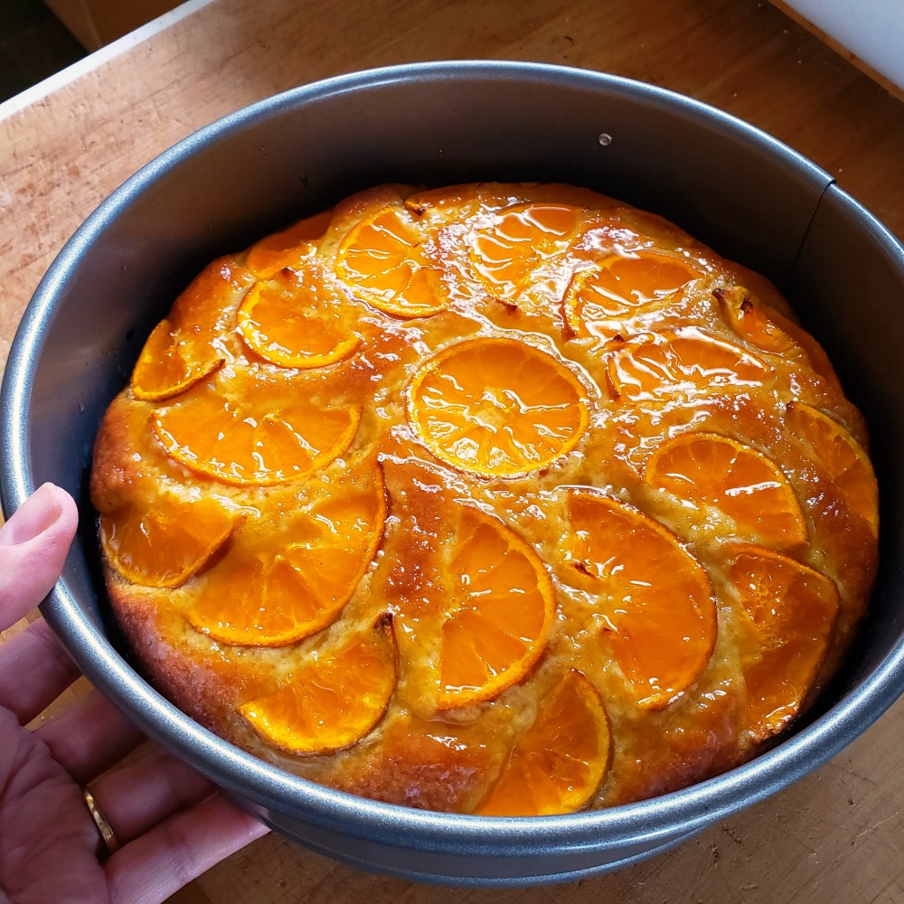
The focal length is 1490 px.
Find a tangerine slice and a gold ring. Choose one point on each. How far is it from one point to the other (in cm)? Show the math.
Tangerine slice: pixel (643, 594), depth ≈ 38.3 cm
Gold ring: pixel (102, 827), depth ≈ 41.6 cm
Gap in the image plane ≈ 16.2 cm
Depth gap = 41.6 - 38.3 = 3.3 cm
Straight-line distance = √(gap in the image plane² + depth gap²) = √(16.2² + 3.3²) = 16.5 cm
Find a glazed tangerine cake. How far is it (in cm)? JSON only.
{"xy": [487, 503], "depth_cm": 38.9}
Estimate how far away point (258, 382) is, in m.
0.413
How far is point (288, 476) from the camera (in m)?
0.399
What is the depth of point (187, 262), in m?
0.458
